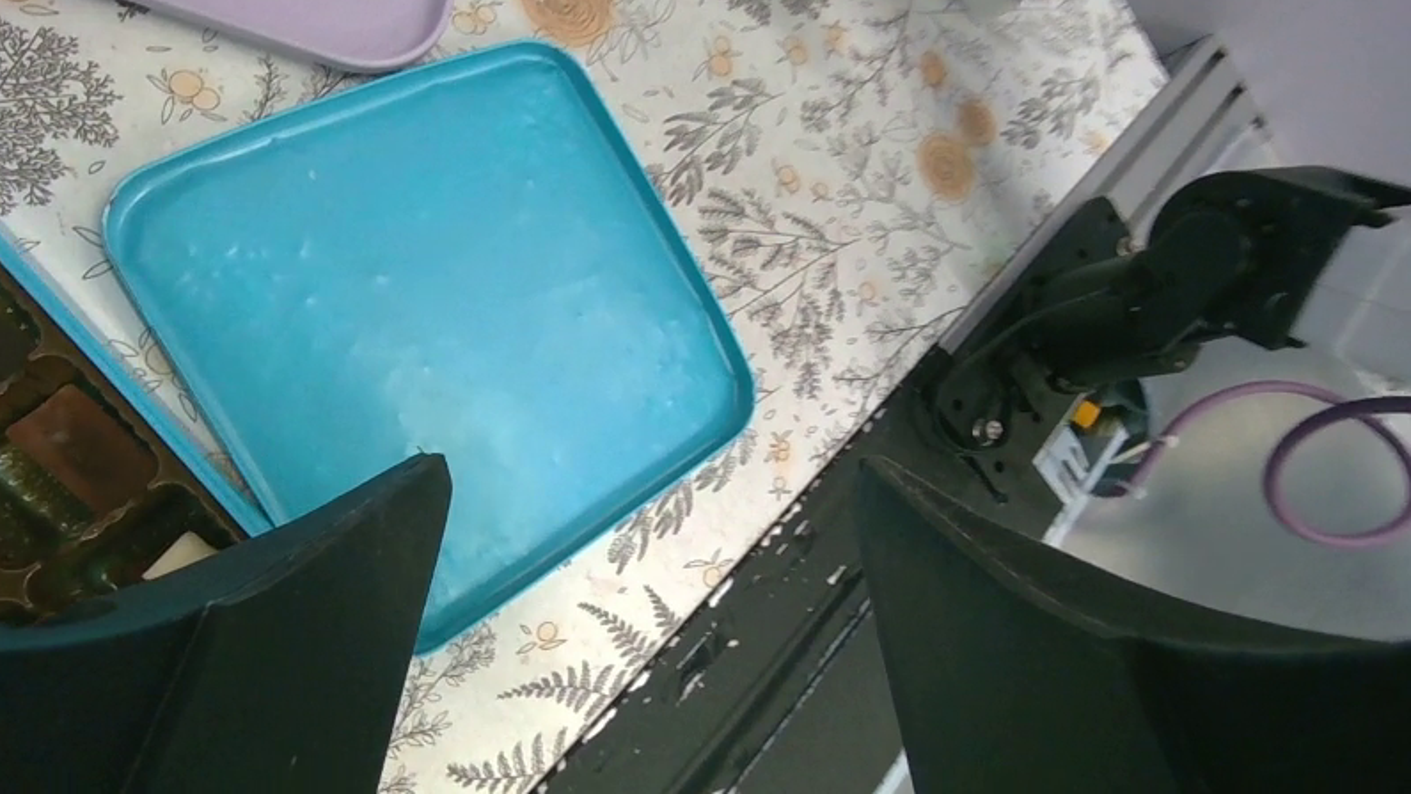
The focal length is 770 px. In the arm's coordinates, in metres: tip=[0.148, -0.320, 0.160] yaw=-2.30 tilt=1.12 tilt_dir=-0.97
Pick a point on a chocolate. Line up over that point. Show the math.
Chocolate: pixel (70, 437)
Where the gripper would land: (477, 496)
Gap right in the image: about -0.119 m
Gap up in the image: about 0.013 m
Image right, in the arm's axes = (cos(yaw), sin(yaw)) = (cos(-2.30), sin(-2.30)) = (-0.666, -0.746)
Image up, in the arm's axes = (-sin(yaw), cos(yaw)) = (0.746, -0.666)
Move = gap right * image right + gap up * image up = -0.119 * (-0.666, -0.746) + 0.013 * (0.746, -0.666) = (0.089, 0.080) m
Goal = tip + move = (0.148, -0.320) + (0.089, 0.080) = (0.237, -0.240) m
Distance to move = sqrt(0.089^2 + 0.080^2) = 0.120 m
Already lined up (within 0.02 m)? 0.120 >= 0.02, so no
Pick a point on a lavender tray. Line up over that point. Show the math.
Lavender tray: pixel (341, 2)
Where the gripper would land: (477, 496)
Gap right in the image: about -0.061 m
Gap up in the image: about 0.182 m
Image right, in the arm's axes = (cos(yaw), sin(yaw)) = (cos(-2.30), sin(-2.30)) = (-0.666, -0.746)
Image up, in the arm's axes = (-sin(yaw), cos(yaw)) = (0.746, -0.666)
Move = gap right * image right + gap up * image up = -0.061 * (-0.666, -0.746) + 0.182 * (0.746, -0.666) = (0.176, -0.076) m
Goal = tip + move = (0.148, -0.320) + (0.176, -0.076) = (0.324, -0.396) m
Distance to move = sqrt(0.176^2 + (-0.076)^2) = 0.192 m
Already lined up (within 0.02 m)? 0.192 >= 0.02, so no
